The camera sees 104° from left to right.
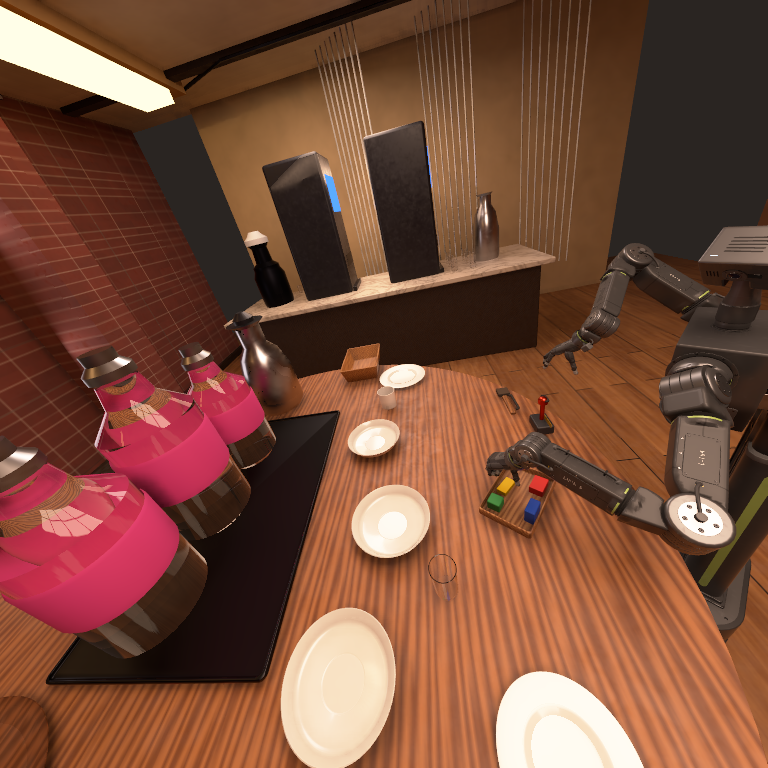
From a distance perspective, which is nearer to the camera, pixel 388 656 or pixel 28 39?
pixel 388 656

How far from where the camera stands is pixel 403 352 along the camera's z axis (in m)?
3.242

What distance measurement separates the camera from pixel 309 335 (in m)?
3.185

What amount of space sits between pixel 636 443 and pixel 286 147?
4.693 m

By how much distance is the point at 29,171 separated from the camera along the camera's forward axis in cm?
208.6

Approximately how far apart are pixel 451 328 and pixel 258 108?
347.0 centimetres

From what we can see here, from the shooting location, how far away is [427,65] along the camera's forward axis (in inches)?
127.77

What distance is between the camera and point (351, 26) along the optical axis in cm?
273.1

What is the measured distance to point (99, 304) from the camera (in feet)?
7.899

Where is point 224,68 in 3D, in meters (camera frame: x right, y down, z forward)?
(-1.555, -3.076, 2.890)

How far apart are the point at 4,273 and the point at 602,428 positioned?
14.513 ft

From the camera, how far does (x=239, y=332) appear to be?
1.425 meters

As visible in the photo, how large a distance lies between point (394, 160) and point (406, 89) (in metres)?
1.653

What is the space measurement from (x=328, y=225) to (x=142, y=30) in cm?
177.5

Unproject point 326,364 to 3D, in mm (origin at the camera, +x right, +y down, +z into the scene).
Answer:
(-652, -221, 3360)

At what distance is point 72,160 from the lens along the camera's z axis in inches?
116.10

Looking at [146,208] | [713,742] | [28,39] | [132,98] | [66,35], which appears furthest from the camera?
[146,208]

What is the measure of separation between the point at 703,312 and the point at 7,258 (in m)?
3.858

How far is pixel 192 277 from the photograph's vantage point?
431.6cm

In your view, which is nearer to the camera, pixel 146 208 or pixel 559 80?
pixel 559 80

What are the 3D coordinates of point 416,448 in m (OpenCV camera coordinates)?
(0.129, 0.256, 1.177)

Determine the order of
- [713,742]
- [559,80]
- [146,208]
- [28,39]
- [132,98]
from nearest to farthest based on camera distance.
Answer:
1. [713,742]
2. [28,39]
3. [132,98]
4. [559,80]
5. [146,208]

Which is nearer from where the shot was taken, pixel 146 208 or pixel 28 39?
pixel 28 39
